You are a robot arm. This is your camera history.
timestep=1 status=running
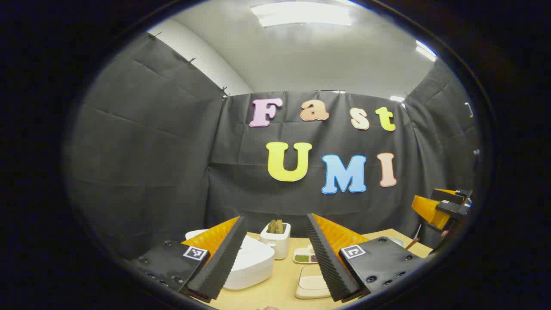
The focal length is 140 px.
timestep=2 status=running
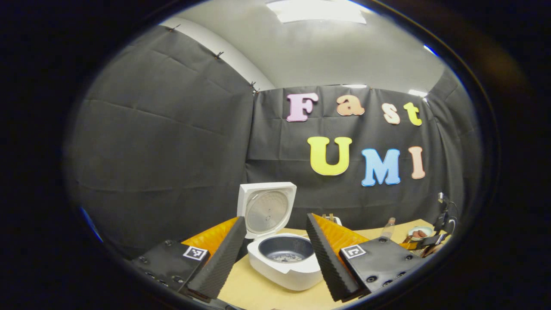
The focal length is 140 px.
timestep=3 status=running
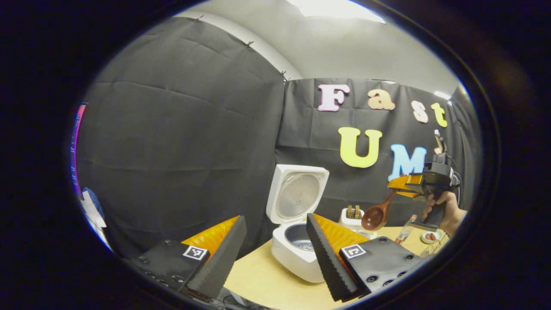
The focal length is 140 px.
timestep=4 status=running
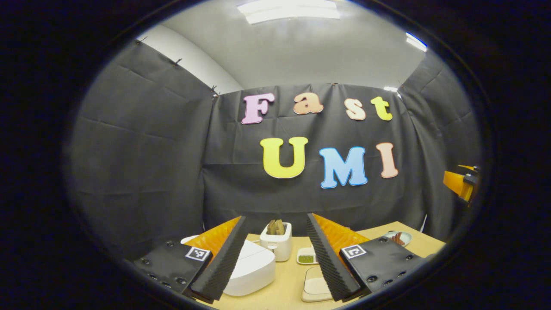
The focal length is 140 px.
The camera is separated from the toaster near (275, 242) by 48 centimetres.
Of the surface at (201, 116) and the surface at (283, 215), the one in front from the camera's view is the surface at (283, 215).
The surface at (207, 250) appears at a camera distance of 7 centimetres.
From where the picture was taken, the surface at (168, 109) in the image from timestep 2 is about 54 centimetres away.
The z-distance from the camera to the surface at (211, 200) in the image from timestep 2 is 80 centimetres.
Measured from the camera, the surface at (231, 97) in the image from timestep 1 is 140 centimetres away.
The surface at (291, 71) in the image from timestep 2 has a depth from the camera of 240 centimetres.
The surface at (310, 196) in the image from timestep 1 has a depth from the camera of 94 centimetres.
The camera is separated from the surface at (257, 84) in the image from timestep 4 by 283 centimetres.
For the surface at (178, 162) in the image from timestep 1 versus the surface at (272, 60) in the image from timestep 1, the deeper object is the surface at (272, 60) in the image from timestep 1.
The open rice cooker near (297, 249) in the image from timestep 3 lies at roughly 36 centimetres from the camera.
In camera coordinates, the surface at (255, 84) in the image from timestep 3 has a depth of 96 centimetres.
